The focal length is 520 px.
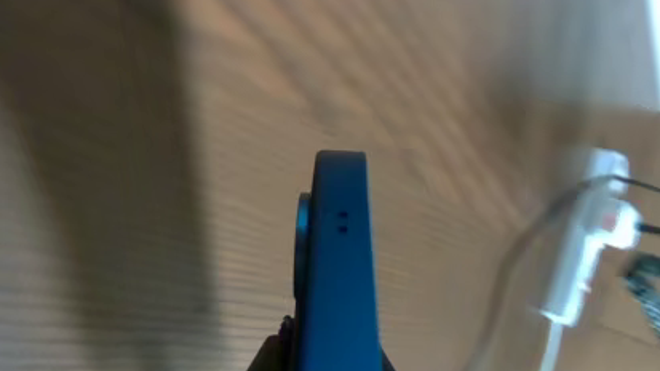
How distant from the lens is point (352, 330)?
70 millimetres

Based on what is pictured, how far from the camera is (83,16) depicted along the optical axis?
0.138 m

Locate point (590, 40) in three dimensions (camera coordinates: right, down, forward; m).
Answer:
(0.275, -0.153, 0.548)

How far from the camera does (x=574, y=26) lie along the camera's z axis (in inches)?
19.31

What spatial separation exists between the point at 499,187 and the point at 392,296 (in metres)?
0.162

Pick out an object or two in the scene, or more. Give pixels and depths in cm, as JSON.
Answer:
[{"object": "phone", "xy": [336, 291], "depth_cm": 7.4}]

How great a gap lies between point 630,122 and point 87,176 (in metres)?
0.894

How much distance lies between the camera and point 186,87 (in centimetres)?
16.8

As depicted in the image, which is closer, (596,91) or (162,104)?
(162,104)

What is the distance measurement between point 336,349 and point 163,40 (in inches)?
4.85

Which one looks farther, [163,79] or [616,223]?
[616,223]

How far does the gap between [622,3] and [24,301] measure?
2.261 ft

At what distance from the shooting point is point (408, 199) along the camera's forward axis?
306 mm

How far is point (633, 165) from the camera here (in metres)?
0.948

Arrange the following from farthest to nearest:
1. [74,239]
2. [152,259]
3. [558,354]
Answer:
[558,354]
[152,259]
[74,239]

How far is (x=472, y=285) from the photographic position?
0.430 m

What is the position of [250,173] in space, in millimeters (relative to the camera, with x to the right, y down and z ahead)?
(-31, -5, 200)

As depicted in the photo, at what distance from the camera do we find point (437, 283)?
0.371 metres
